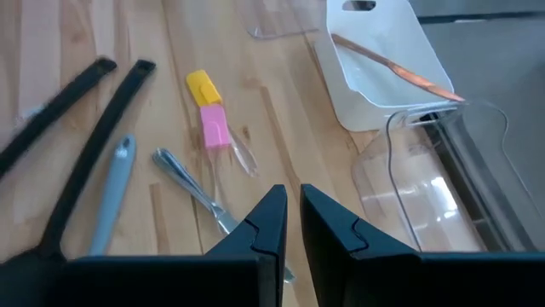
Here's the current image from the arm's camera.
What distance is the thin metal utensil at (165, 160) from the robot's fingertips? Roughly is fine.
~26 centimeters
